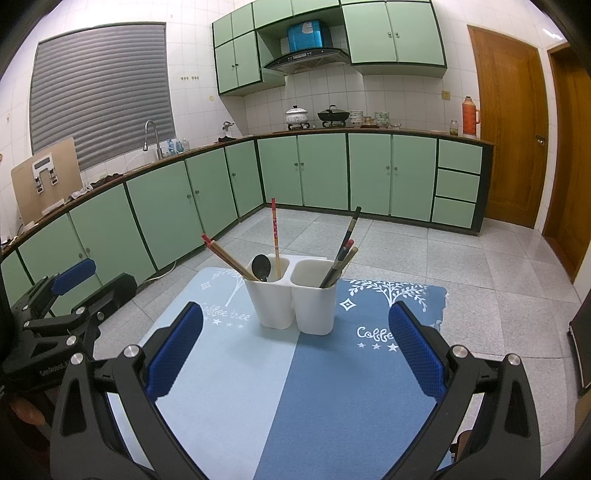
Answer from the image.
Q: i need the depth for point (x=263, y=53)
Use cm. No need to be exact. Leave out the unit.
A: 172
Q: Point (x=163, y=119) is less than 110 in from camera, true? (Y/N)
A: Y
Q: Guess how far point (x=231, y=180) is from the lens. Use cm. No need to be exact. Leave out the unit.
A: 193
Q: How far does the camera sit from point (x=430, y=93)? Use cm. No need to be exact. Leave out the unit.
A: 151
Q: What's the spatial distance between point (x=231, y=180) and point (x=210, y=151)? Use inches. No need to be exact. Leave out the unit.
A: 14
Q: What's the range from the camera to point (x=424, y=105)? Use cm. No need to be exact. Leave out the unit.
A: 160
